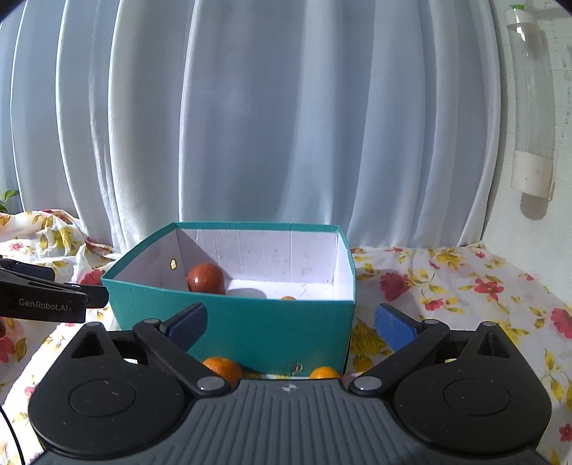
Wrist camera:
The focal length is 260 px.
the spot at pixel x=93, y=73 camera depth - 0.357 m
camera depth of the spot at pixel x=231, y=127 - 0.442 m
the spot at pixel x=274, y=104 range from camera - 0.440 m
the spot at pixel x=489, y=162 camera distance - 0.475 m
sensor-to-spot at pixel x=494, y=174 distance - 0.502 m
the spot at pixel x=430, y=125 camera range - 0.452 m
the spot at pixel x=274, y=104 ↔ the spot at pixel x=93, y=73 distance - 0.403 m
